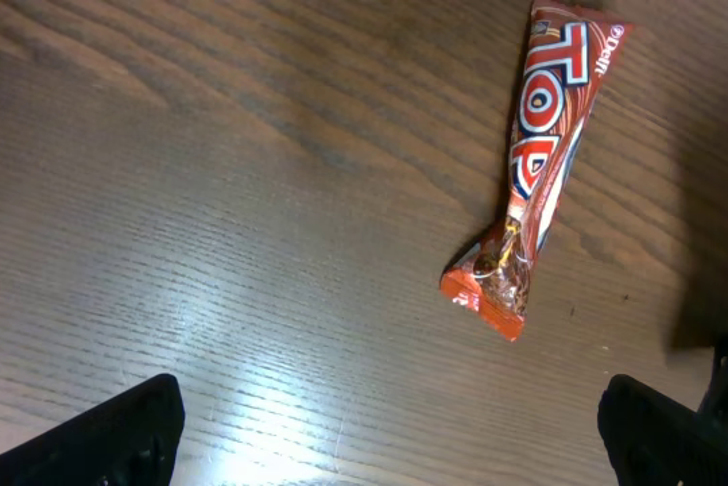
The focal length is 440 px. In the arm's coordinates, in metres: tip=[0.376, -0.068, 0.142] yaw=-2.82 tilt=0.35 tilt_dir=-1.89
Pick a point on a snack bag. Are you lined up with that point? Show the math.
Snack bag: pixel (577, 39)
Spot straight below the gripper: (329, 257)
Offset right in the picture ~ 0.120 m
Offset up in the picture ~ 0.113 m
Picture right, in the arm's axes = (cos(yaw), sin(yaw)) = (cos(-2.82), sin(-2.82)) = (-0.949, -0.316)
Picture up, in the arm's axes = (-sin(yaw), cos(yaw)) = (0.316, -0.949)
Move = offset right * picture right + offset up * picture up = 0.120 * (-0.949, -0.316) + 0.113 * (0.316, -0.949) = (-0.078, -0.145) m
New position = tip + move = (0.376, -0.068) + (-0.078, -0.145) = (0.298, -0.213) m
Length of the move = sqrt((-0.078)**2 + (-0.145)**2) = 0.165 m
Lined up (within 0.02 m)? 0.165 >= 0.02, so no
